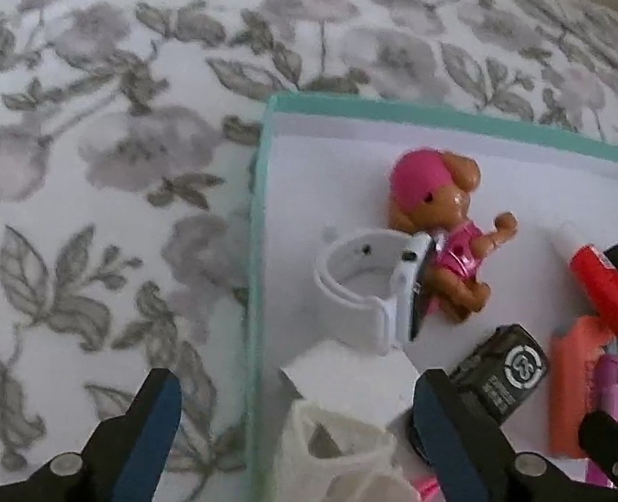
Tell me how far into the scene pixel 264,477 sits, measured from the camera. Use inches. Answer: Around 6 in.
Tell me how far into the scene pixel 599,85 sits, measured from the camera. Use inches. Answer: Around 12 in.
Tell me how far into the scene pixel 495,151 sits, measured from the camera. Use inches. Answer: Around 10 in.
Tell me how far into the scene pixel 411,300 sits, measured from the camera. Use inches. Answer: Around 6 in.
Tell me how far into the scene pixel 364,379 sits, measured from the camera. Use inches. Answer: Around 6 in.
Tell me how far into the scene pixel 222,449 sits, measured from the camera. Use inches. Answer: Around 7 in.
